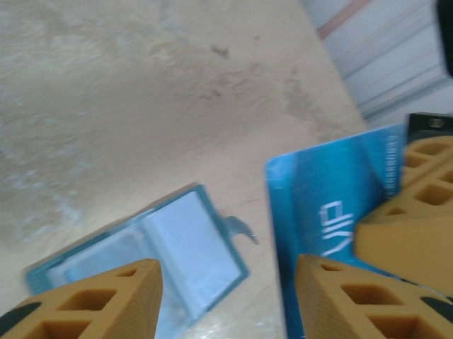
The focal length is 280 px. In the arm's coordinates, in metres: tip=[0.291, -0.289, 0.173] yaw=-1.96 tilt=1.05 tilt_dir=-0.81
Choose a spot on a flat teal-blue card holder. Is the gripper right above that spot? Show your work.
Flat teal-blue card holder: at (178, 255)
Going straight down, the gripper lands at: (105, 286)
Error right in the image ≈ 0.055 m
Error up in the image ≈ 0.028 m
Image right, in the arm's axes = (cos(yaw), sin(yaw)) = (cos(-1.96), sin(-1.96)) = (-0.379, -0.925)
Image up, in the arm's axes = (-sin(yaw), cos(yaw)) = (0.925, -0.379)
Move = error right · image right + error up · image up = 0.055 · (-0.379, -0.925) + 0.028 · (0.925, -0.379) = (0.005, -0.061) m
New position = tip + move = (0.291, -0.289) + (0.005, -0.061) = (0.296, -0.350) m
Distance to move = √(0.005² + (-0.061)²) = 0.061 m
Lined up (within 0.02 m)? 0.061 ≥ 0.02, so no
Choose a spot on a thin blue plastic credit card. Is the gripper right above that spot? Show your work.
Thin blue plastic credit card: at (329, 205)
Going straight down, the gripper lands at: (105, 286)
Error right in the image ≈ 0.021 m
Error up in the image ≈ 0.019 m
Image right, in the arm's axes = (cos(yaw), sin(yaw)) = (cos(-1.96), sin(-1.96)) = (-0.379, -0.925)
Image up, in the arm's axes = (-sin(yaw), cos(yaw)) = (0.925, -0.379)
Move = error right · image right + error up · image up = 0.021 · (-0.379, -0.925) + 0.019 · (0.925, -0.379) = (0.010, -0.027) m
New position = tip + move = (0.291, -0.289) + (0.010, -0.027) = (0.301, -0.316) m
Distance to move = √(0.010² + (-0.027)²) = 0.029 m
Lined up (within 0.02 m)? 0.029 ≥ 0.02, so no
